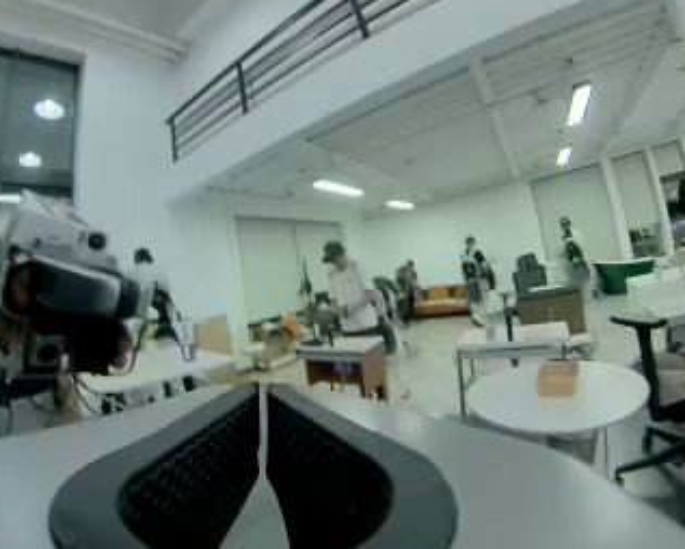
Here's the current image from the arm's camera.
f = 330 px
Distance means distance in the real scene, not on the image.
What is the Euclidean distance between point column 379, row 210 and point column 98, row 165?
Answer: approximately 5.56 m
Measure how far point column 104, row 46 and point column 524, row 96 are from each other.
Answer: approximately 5.41 m
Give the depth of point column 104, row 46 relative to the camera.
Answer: approximately 3.12 m
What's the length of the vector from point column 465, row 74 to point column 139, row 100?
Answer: approximately 4.17 m
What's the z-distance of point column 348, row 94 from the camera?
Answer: approximately 2.36 m
